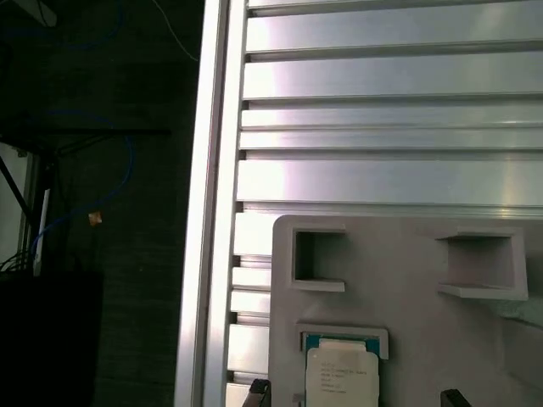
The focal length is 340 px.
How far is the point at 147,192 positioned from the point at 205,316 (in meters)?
0.872

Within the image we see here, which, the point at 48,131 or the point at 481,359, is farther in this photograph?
the point at 48,131

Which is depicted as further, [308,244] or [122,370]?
[122,370]

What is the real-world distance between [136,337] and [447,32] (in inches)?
41.70

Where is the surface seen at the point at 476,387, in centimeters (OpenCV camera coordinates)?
(13.0, 11.4, 21.1)

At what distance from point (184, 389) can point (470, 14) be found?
0.334m

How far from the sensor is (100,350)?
100.1 cm

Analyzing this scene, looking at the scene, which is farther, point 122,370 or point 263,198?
point 122,370

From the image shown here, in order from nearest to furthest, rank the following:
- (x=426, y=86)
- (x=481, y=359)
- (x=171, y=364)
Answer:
(x=481, y=359)
(x=426, y=86)
(x=171, y=364)

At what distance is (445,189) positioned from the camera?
23.0 cm

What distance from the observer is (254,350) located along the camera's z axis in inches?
9.01

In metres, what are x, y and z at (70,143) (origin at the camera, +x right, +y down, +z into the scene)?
(-0.651, -0.207, 1.076)

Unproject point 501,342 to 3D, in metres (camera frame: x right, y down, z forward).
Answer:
(0.136, 0.080, 0.196)

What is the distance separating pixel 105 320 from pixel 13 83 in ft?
2.825

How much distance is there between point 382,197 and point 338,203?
0.102 feet

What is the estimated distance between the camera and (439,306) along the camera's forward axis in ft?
0.708

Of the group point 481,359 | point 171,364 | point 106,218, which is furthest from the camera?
point 106,218

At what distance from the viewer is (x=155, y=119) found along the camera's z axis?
1057mm

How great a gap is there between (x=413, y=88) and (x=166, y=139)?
3.031 ft

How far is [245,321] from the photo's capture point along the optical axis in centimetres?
23.4

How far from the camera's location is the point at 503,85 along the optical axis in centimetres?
23.1

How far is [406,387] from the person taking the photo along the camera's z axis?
0.214m

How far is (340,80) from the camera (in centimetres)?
24.2
